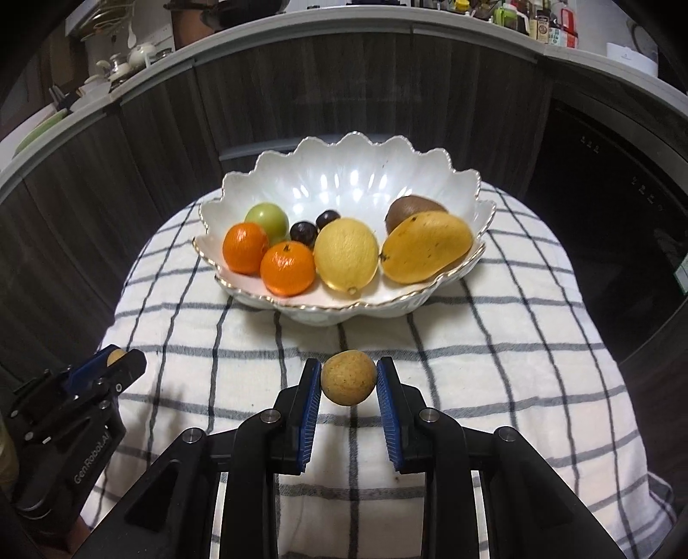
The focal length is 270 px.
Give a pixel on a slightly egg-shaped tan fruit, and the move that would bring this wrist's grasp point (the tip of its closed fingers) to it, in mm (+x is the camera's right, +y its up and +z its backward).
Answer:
(348, 384), offset (-1, -1, 21)

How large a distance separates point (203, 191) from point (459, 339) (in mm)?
945

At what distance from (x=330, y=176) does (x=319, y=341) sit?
23.0 centimetres

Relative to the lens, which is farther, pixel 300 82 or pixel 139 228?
pixel 139 228

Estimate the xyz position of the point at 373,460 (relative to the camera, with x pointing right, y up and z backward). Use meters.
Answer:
(0.016, -0.108, -0.150)

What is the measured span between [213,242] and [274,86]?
60.3 cm

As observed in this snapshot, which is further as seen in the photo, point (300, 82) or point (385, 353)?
point (300, 82)

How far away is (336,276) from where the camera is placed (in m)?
0.204

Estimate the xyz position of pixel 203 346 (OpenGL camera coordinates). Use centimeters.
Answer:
(-12.9, -4.5, -21.0)

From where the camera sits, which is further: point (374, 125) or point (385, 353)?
point (374, 125)

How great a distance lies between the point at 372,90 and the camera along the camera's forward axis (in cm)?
53.4

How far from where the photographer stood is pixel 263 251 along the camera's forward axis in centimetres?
22.0

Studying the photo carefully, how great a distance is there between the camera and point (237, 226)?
213 millimetres

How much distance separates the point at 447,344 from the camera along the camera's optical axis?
20.1 centimetres

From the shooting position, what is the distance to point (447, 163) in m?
0.266

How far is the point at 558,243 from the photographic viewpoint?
0.270 meters

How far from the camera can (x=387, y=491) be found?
0.136 metres

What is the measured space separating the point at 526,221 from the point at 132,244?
3.766 ft
